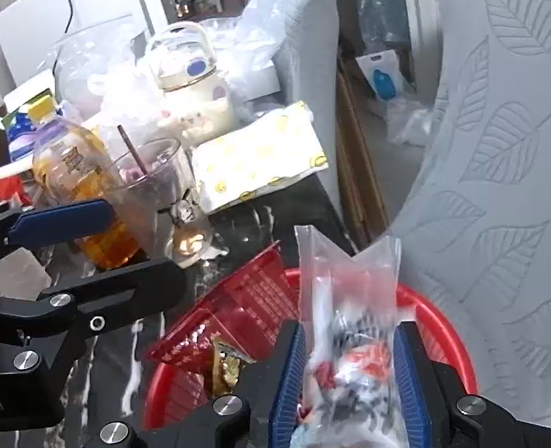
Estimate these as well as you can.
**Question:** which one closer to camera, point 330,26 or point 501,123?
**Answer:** point 501,123

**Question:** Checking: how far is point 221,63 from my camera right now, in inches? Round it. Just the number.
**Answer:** 23

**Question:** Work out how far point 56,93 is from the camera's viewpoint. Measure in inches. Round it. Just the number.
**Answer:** 25

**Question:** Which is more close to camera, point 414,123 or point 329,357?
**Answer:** point 329,357

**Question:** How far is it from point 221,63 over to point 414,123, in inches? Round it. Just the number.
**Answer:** 52

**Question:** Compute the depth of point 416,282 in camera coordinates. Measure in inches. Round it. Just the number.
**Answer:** 21

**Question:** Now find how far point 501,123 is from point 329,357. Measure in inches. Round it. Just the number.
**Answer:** 15

